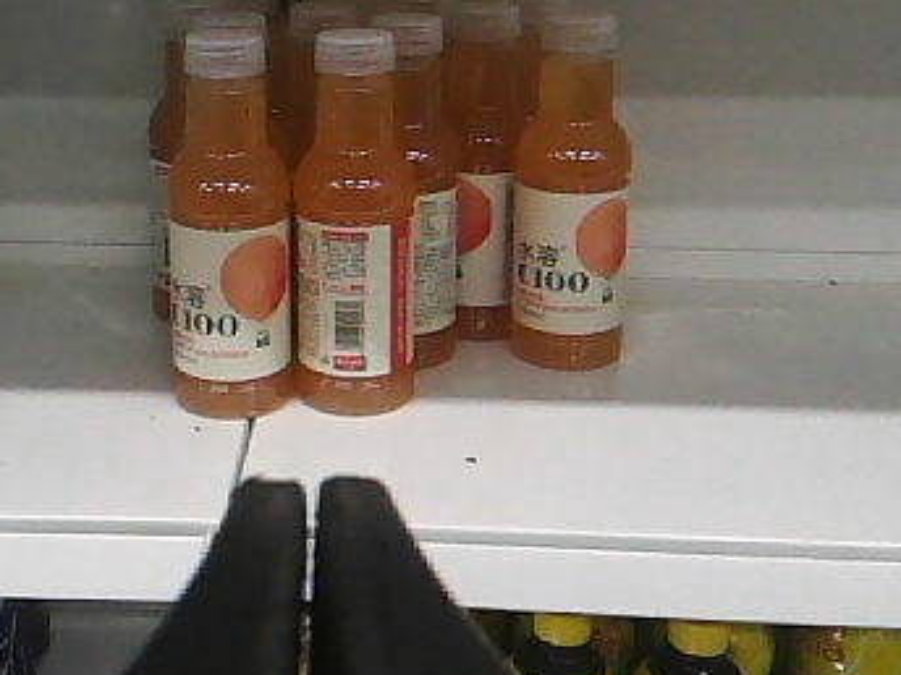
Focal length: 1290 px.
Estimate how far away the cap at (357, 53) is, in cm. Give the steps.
Actual span ~ 3.8 cm
Endpoints: (315, 53), (394, 53)
Apparent span = 394 - 315 = 79 px
Distance from the camera = focal length * actual span / apparent span = 1290 * 3.8 / 79 = 62.1 cm
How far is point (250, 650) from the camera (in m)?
0.086
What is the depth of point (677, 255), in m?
0.873
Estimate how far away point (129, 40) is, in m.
0.857
